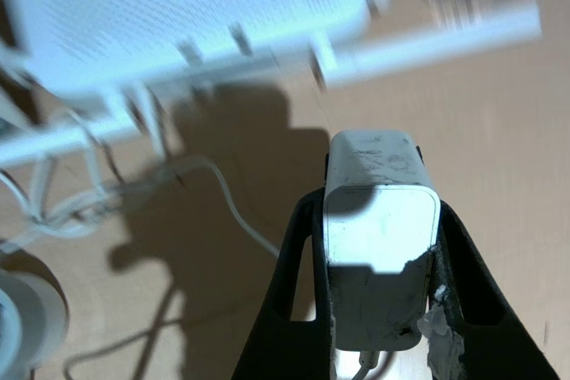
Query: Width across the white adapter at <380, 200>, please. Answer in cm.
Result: 3.0 centimetres
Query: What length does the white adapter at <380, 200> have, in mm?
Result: 70 millimetres
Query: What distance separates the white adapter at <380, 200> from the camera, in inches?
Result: 4.0 inches
